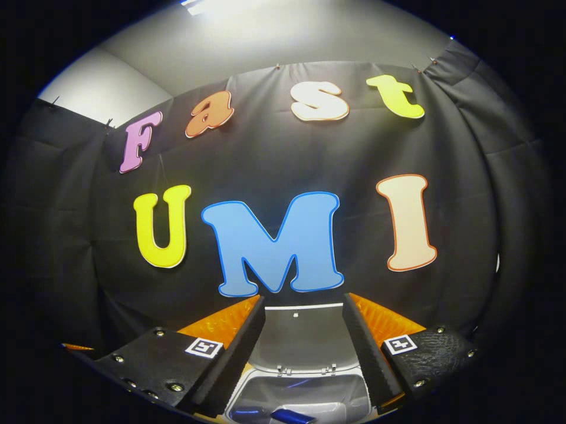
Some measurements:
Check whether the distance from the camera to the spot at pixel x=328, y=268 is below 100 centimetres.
yes
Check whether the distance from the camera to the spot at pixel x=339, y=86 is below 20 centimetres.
no
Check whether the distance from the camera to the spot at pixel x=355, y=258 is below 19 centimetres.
no
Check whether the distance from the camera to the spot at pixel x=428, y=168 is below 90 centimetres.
yes
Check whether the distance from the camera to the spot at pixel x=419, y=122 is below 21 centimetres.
no
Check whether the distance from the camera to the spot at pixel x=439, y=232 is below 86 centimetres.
yes
